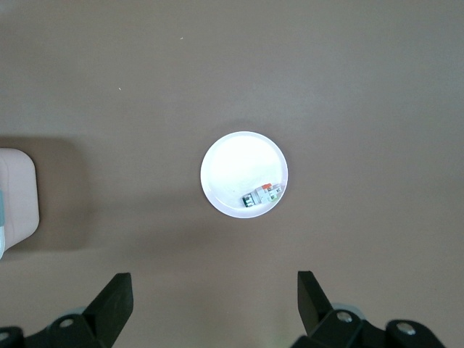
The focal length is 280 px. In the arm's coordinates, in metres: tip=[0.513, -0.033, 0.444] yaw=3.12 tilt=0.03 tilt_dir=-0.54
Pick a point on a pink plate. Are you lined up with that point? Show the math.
Pink plate: pixel (240, 167)
Spot straight below the gripper: (232, 182)
Error right in the picture ≈ 0.018 m
Error up in the picture ≈ 0.032 m
Picture right, in the arm's axes = (cos(yaw), sin(yaw)) = (cos(3.12), sin(3.12)) = (-1.000, 0.022)
Picture up, in the arm's axes = (-sin(yaw), cos(yaw)) = (-0.022, -1.000)
Move = error right × picture right + error up × picture up = 0.018 × (-1.000, 0.022) + 0.032 × (-0.022, -1.000) = (-0.019, -0.032) m
New position = tip + move = (0.513, -0.033) + (-0.019, -0.032) = (0.494, -0.065) m
Distance to move = √((-0.019)² + (-0.032)²) = 0.037 m
Lined up (within 0.02 m)? 0.037 ≥ 0.02, so no
